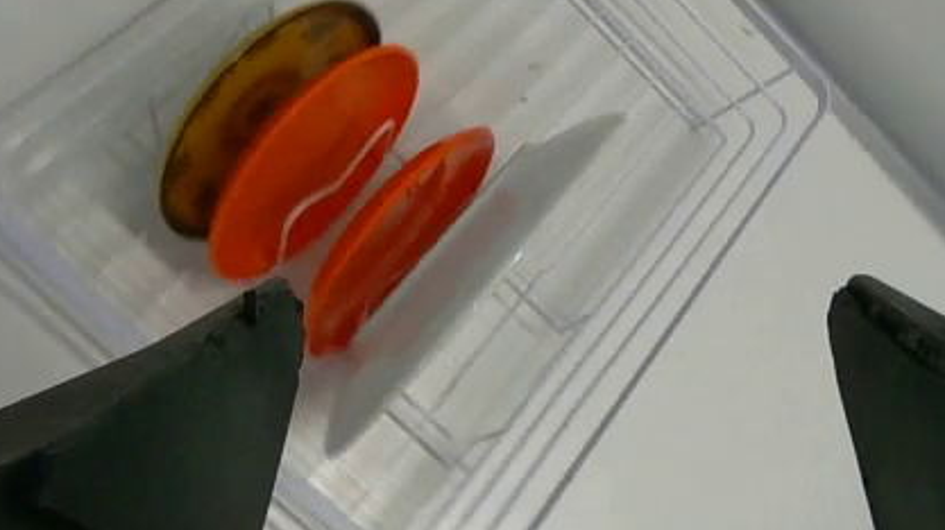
the small orange-rimmed plate at column 320, row 150 left/right of gripper - left
the small orange-rimmed plate at column 320, row 150 offset from the gripper tips along pointing direction - 207 millimeters
